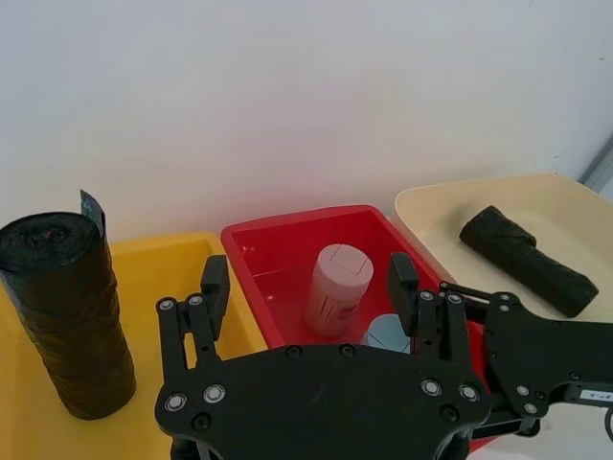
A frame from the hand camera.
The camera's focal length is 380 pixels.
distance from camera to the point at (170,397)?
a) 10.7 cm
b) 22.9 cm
a) 10.7 cm
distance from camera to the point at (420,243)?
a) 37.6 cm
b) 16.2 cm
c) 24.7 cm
a) 37.6 cm
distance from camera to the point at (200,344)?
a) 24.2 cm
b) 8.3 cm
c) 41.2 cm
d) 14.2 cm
d) 14.2 cm
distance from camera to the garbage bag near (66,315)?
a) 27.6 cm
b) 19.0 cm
b) 19.0 cm
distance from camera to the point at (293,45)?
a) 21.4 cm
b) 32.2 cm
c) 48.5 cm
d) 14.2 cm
b) 32.2 cm
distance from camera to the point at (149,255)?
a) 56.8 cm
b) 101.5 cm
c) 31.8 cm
c) 31.8 cm
